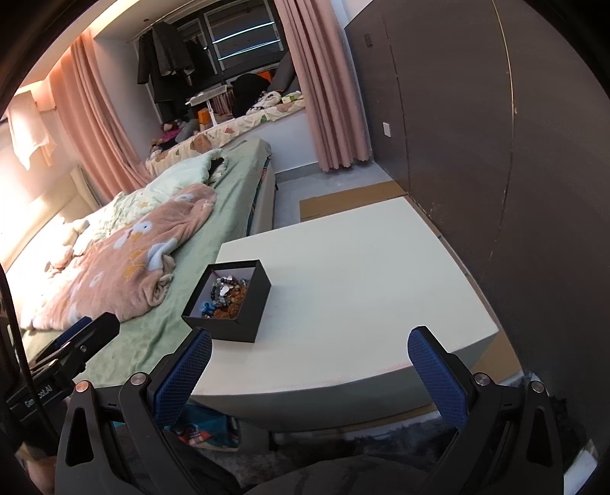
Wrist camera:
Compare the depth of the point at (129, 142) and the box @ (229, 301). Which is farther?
the point at (129, 142)
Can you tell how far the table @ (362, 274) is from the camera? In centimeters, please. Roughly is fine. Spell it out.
thirty-six centimetres
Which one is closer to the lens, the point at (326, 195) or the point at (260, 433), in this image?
the point at (260, 433)
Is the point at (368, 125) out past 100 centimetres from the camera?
yes
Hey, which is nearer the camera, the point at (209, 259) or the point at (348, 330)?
the point at (348, 330)
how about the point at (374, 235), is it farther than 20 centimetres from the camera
yes
